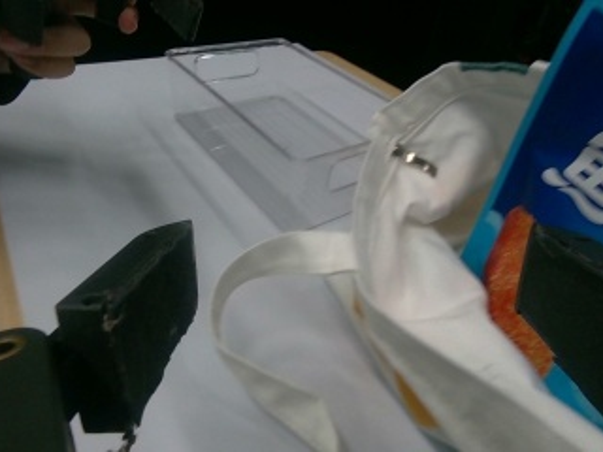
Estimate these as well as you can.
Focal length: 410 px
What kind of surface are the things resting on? They are on a white tabletop.
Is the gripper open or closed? The gripper is open, with its dark jaws spread wide apart.
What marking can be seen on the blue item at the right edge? It has part of some large white lettering on it.
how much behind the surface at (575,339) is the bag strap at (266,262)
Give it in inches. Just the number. 5.8
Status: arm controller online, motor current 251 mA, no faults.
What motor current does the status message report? 251 mA
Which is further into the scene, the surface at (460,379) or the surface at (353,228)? surface at (353,228)
